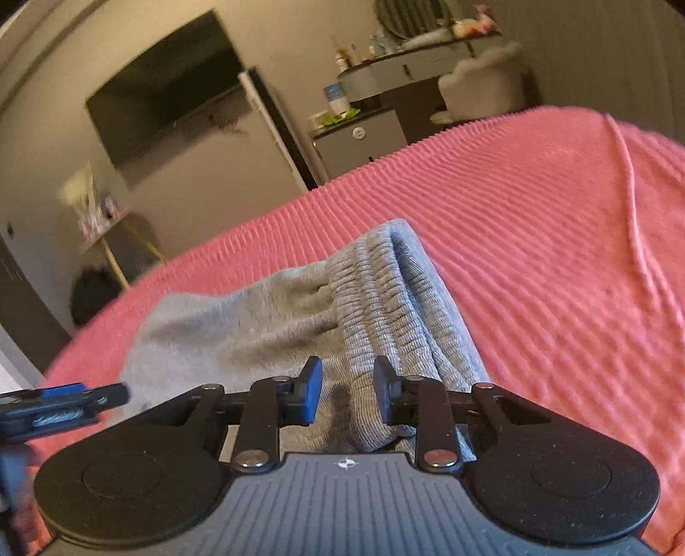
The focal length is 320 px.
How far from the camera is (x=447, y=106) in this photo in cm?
126.3

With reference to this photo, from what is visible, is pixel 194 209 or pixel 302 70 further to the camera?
pixel 194 209

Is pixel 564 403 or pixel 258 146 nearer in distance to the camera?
pixel 564 403

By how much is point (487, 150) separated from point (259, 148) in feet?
5.117

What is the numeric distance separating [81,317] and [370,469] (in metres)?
2.268

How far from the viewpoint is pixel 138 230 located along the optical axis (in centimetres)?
178.1

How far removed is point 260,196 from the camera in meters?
1.860

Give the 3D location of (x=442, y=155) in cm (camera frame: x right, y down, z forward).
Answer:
(18.4, -26.0, 56.0)

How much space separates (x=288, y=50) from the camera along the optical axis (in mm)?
1399

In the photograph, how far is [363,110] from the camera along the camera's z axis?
1434mm

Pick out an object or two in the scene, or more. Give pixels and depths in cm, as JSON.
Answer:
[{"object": "bedspread", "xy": [556, 256], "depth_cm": 26.0}]

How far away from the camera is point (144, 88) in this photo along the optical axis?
1.313 metres

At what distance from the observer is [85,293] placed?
1561 millimetres

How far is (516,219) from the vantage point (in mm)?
327

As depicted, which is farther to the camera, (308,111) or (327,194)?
(308,111)

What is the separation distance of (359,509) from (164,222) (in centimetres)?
218.1

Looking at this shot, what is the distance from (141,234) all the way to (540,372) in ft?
7.350

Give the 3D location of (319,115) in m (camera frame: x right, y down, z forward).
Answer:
(-0.153, -0.949, 1.556)
